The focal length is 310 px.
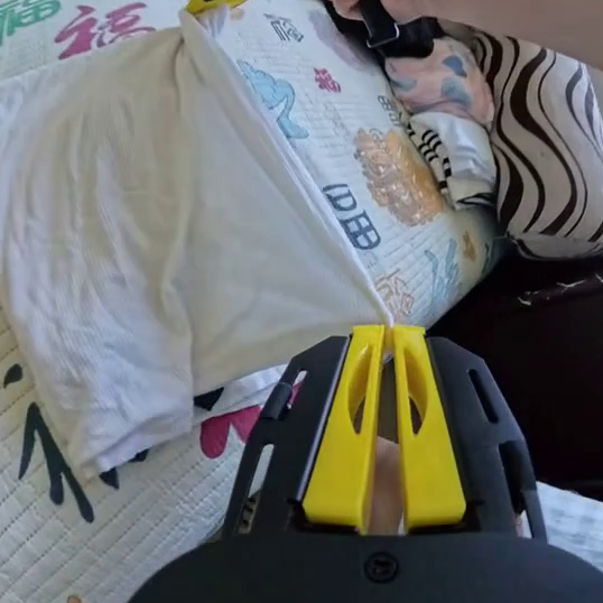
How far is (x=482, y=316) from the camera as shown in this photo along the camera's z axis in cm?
59.5

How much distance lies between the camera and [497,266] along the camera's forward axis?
0.633 m

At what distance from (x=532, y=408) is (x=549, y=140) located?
572 millimetres

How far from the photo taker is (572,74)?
37.6cm

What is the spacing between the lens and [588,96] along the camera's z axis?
1.259 feet

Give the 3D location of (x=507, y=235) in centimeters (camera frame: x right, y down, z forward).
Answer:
(36.5, -12.7, 48.0)

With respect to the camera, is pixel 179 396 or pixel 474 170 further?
pixel 474 170

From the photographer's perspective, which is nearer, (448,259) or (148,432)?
(148,432)

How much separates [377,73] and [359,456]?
0.618 meters

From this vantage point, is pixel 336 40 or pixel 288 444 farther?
pixel 336 40

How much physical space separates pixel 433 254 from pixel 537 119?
0.347 m

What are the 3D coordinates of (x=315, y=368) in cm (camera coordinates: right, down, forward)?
(0.4, 2.1, 9.9)

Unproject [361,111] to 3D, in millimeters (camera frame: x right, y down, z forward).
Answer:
(72, -278, 410)

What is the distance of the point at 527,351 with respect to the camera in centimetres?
53.4

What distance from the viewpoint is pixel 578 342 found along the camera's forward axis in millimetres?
448

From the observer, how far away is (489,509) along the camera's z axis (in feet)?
0.159

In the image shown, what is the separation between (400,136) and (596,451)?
79.8 centimetres

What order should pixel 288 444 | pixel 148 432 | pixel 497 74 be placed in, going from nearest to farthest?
1. pixel 288 444
2. pixel 148 432
3. pixel 497 74

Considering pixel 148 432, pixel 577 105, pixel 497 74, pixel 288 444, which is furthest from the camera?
pixel 497 74

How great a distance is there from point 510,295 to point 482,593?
2.187ft

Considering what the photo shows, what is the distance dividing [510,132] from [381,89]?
0.814 ft

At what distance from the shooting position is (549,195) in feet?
1.317

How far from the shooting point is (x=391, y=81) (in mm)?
485
